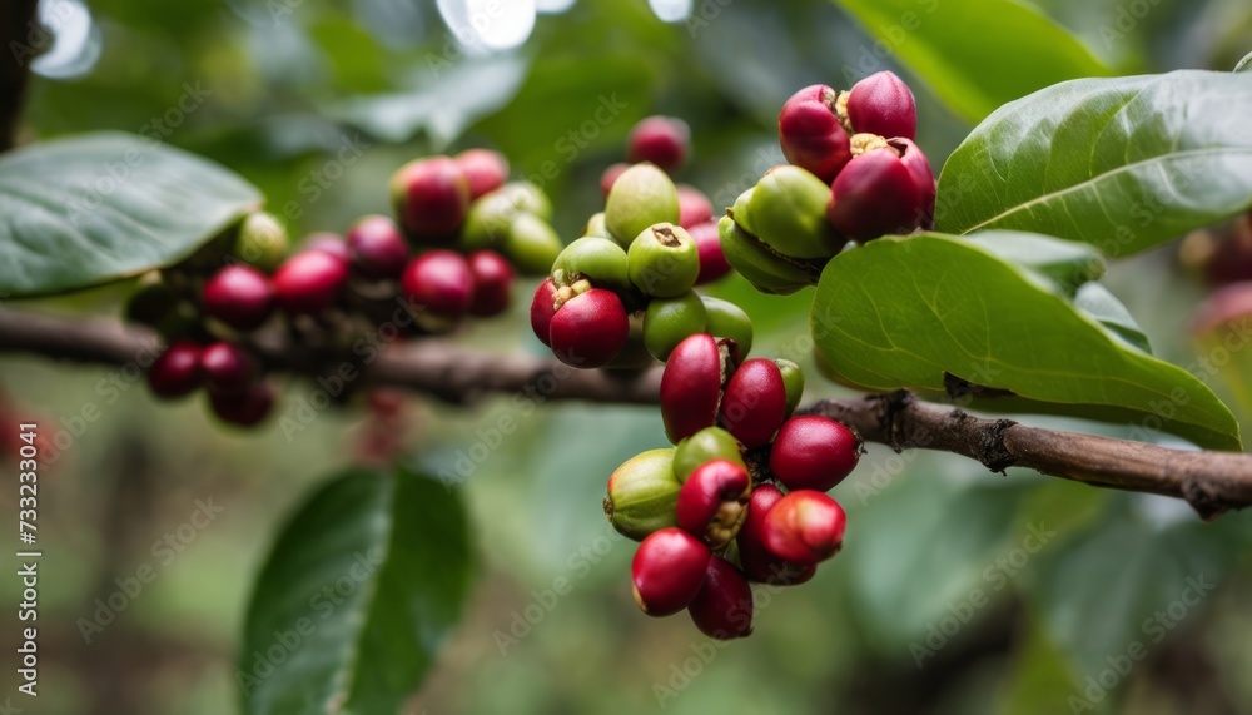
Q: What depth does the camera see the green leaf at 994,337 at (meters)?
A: about 0.156 meters
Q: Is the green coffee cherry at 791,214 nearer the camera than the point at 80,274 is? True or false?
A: true
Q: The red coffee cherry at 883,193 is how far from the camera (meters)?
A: about 0.155 meters
